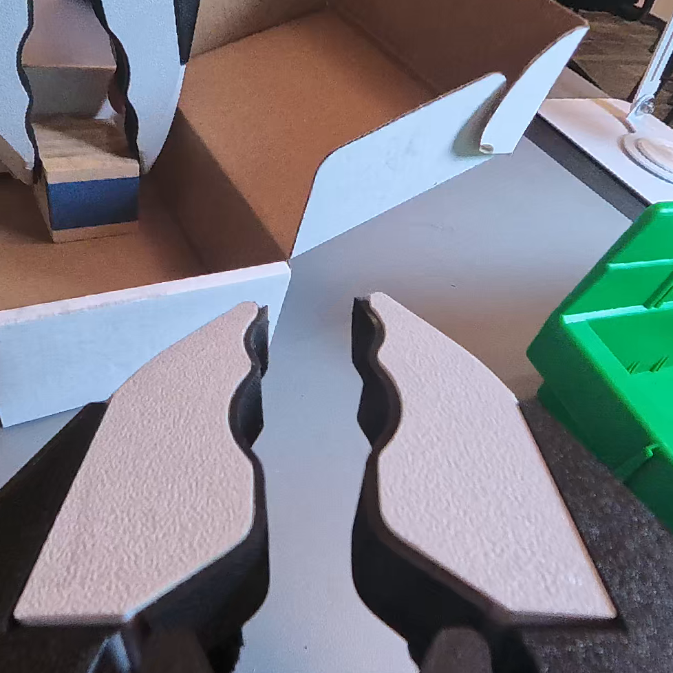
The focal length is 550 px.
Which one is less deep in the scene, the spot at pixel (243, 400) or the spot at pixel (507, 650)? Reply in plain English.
The spot at pixel (507, 650) sits closer.
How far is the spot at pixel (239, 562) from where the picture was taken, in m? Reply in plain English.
About 0.069 metres.
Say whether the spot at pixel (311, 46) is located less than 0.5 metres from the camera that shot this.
Yes.
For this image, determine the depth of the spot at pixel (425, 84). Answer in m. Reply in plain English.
Depth: 0.259 metres.
